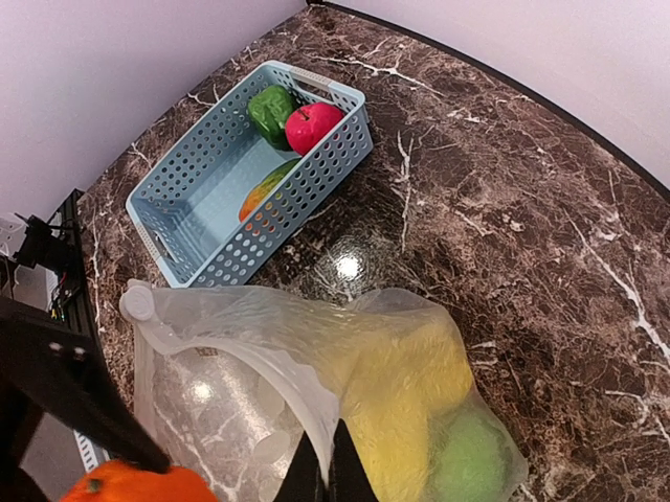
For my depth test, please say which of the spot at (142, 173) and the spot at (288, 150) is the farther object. spot at (142, 173)
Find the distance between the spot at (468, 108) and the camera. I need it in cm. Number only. 42.0
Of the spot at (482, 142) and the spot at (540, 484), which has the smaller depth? spot at (540, 484)
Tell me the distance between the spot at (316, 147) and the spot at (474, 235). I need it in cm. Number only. 18.8
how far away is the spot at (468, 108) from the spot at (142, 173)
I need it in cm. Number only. 56.5
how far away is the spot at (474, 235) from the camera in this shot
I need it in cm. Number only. 35.2
